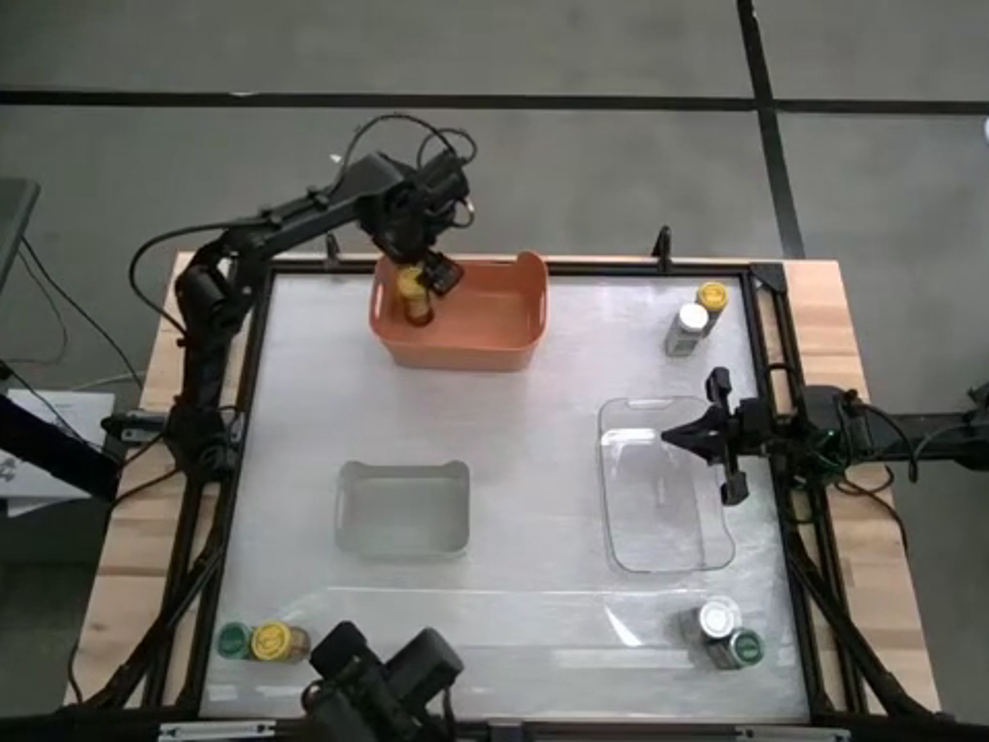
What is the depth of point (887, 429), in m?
0.855
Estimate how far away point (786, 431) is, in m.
0.850
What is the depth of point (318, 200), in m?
0.772
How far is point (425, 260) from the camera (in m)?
0.973
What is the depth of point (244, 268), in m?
0.729
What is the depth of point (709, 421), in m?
0.863
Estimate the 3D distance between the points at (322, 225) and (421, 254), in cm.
22.0
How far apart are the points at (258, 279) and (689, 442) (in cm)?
57.4
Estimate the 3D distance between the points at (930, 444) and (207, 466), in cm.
99.9
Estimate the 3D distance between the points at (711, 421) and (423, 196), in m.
0.474
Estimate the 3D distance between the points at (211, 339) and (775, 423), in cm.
71.0
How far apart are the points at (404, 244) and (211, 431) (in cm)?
37.5
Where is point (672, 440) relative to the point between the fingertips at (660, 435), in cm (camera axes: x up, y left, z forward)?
-0.5, -1.4, -1.0
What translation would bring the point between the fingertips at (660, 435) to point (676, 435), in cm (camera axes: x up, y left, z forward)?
0.1, -2.0, -0.9
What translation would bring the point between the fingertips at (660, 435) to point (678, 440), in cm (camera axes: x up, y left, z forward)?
-0.4, -2.1, -1.2
